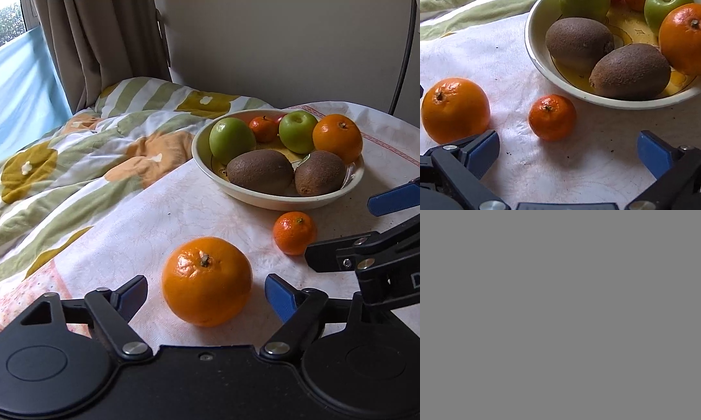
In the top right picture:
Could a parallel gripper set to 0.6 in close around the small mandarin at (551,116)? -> no
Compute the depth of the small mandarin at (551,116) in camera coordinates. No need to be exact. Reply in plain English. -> The depth of the small mandarin at (551,116) is 7 in.
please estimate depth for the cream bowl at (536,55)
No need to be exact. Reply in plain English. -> The distance from the camera to the cream bowl at (536,55) comes out to 9 in.
